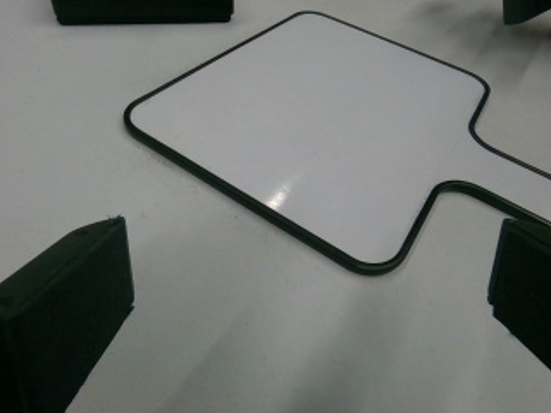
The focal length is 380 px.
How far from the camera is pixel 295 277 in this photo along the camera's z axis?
6.00 inches

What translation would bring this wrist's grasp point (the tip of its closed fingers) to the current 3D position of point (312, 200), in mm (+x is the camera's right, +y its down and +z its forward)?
(7, -10, 63)

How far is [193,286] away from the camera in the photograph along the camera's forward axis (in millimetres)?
146

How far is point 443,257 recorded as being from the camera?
0.167 metres

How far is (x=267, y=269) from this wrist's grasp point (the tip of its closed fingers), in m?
0.046

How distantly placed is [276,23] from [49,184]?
207 mm

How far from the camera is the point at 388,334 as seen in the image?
141mm

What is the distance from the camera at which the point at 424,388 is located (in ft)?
0.427

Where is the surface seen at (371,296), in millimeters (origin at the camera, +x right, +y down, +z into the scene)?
(39, 37, 151)

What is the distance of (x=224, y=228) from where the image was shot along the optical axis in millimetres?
164

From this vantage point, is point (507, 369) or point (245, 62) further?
point (245, 62)

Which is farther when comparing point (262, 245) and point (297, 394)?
point (262, 245)

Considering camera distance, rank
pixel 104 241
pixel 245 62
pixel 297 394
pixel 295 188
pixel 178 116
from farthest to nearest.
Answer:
pixel 245 62, pixel 178 116, pixel 295 188, pixel 297 394, pixel 104 241

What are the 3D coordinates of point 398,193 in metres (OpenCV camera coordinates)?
(0.061, -0.006, 0.186)

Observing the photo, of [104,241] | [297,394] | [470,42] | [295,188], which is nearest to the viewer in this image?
[104,241]

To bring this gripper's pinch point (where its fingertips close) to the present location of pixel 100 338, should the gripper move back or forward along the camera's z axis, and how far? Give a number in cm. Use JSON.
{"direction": "back", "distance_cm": 4.0}

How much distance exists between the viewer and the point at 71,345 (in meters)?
0.065

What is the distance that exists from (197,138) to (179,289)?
8.5 cm

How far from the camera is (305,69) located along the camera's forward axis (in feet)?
0.820

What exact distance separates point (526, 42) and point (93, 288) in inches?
15.90

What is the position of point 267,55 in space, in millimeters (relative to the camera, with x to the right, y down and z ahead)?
(-5, -104, 257)

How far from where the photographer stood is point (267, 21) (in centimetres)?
30.0

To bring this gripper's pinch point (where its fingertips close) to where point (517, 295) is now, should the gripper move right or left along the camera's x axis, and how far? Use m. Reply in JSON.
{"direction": "right", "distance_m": 0.043}

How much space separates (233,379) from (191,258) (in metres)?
0.050
